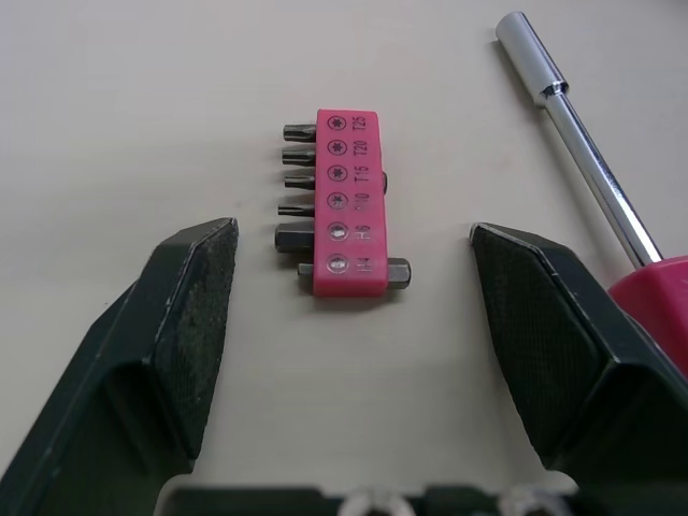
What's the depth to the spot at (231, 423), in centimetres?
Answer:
It's about 8.4 centimetres away.
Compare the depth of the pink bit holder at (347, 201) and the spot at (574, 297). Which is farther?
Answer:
It's the pink bit holder at (347, 201).
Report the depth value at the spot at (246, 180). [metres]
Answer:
I'd estimate 0.108 metres.
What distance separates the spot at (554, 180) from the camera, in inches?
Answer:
Close to 4.4 inches.
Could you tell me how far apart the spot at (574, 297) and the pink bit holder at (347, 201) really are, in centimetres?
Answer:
I'd say 5.1 centimetres.
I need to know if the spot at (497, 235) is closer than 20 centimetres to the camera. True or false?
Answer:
true
